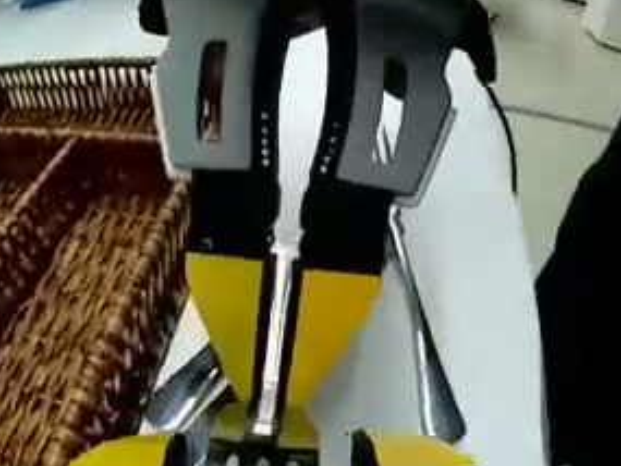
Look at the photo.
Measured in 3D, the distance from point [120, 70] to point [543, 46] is 287.8 cm.
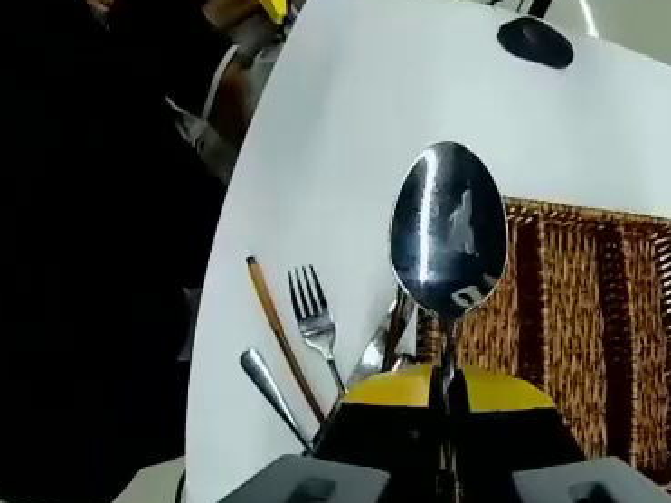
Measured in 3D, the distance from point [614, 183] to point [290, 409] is 38.7 cm.
